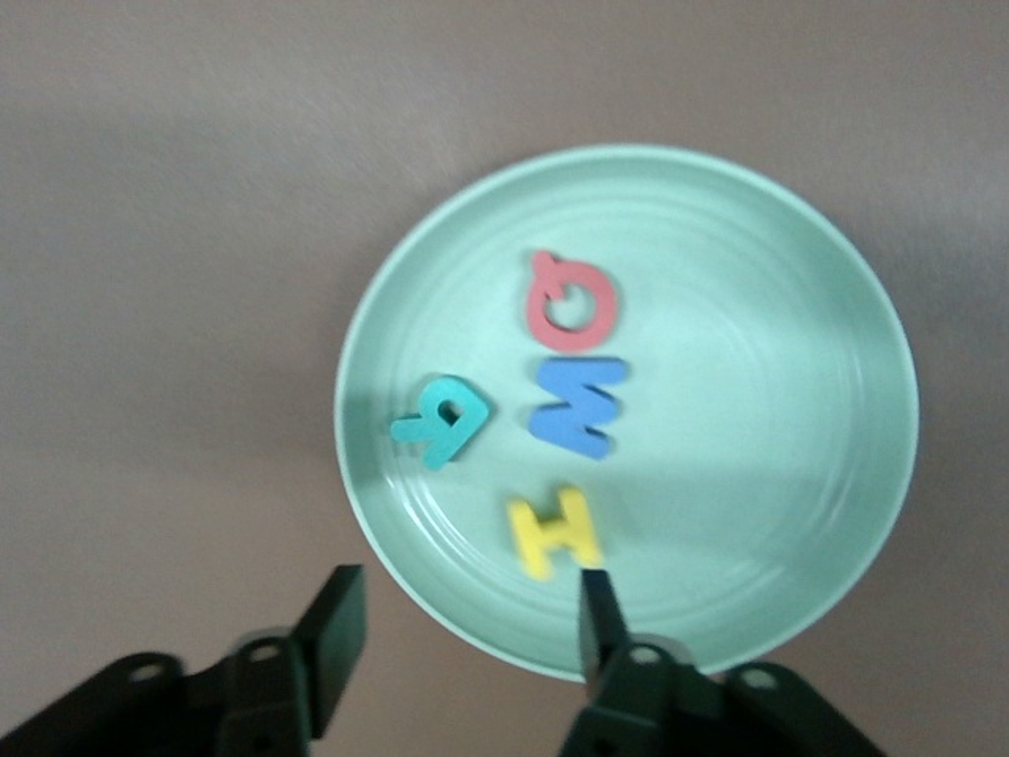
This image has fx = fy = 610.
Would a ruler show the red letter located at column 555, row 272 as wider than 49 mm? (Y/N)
N
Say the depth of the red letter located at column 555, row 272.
It's roughly 21.7 cm from the lens.
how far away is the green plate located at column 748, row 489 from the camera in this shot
About 23.2 cm.
